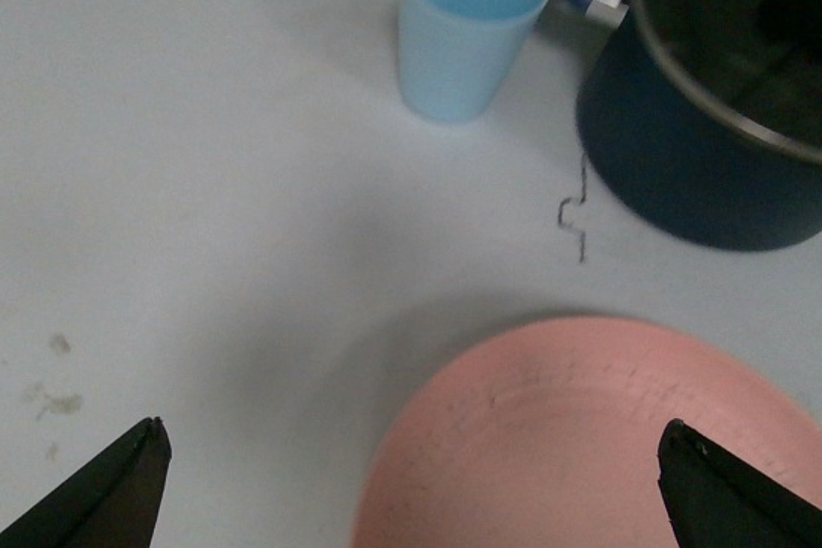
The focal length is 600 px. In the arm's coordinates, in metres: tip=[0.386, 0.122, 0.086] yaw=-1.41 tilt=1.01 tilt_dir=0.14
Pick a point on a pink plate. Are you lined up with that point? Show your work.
Pink plate: at (588, 485)
Where the gripper would land if it went straight down: (341, 540)
Error right in the picture ≈ 0.113 m
Error up in the picture ≈ 0.025 m
Picture right, in the arm's axes = (cos(yaw), sin(yaw)) = (cos(-1.41), sin(-1.41)) = (0.160, -0.987)
Picture up, in the arm's axes = (-sin(yaw), cos(yaw)) = (0.987, 0.160)
Move = error right * picture right + error up * picture up = 0.113 * (0.160, -0.987) + 0.025 * (0.987, 0.160) = (0.043, -0.108) m
Goal = tip + move = (0.386, 0.122) + (0.043, -0.108) = (0.429, 0.014) m
Length of the move = sqrt(0.043^2 + (-0.108)^2) = 0.116 m
Lined up (within 0.02 m)? 0.116 >= 0.02, so no
